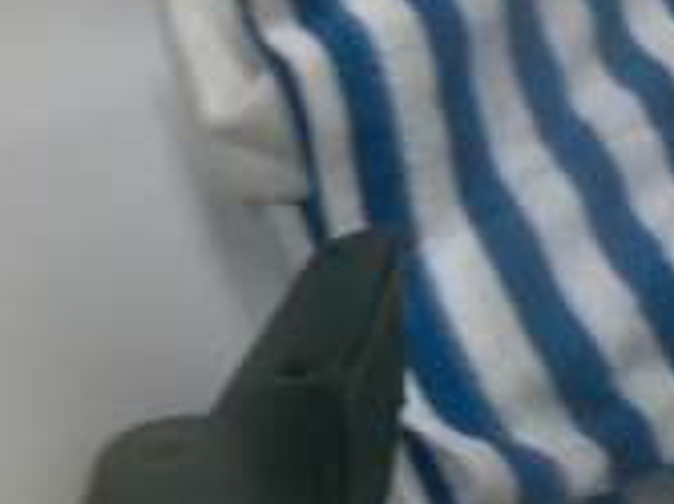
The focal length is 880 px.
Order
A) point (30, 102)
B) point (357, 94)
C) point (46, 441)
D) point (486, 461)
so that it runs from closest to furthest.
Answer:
point (486, 461)
point (357, 94)
point (46, 441)
point (30, 102)

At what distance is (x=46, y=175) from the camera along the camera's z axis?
0.215 meters

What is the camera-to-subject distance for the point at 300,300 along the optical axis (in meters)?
0.087

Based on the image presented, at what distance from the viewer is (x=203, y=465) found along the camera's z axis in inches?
2.74

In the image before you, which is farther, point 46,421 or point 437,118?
point 46,421

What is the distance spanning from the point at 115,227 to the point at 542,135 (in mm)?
96

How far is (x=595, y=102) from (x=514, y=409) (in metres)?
0.060

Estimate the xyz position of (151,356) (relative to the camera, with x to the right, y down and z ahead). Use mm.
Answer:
(-34, 20, 178)

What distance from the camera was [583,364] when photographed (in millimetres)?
133

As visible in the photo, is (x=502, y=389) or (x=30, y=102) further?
(x=30, y=102)

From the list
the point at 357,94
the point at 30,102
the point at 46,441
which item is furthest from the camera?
the point at 30,102

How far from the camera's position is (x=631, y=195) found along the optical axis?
0.478ft

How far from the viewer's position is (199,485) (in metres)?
0.068

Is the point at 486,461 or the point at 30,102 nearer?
the point at 486,461

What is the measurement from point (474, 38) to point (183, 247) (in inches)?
3.01

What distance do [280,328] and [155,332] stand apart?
0.341 ft

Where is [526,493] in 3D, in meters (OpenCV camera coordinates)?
(0.028, 0.036, 0.128)

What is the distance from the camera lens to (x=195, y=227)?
0.194 meters

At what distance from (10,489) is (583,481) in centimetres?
10.2

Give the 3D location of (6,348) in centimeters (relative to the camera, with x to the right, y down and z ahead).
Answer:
(-6.3, 1.9, 18.9)

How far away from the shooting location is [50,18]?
251 mm

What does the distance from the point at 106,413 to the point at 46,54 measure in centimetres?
11.0

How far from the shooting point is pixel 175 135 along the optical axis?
0.212 meters
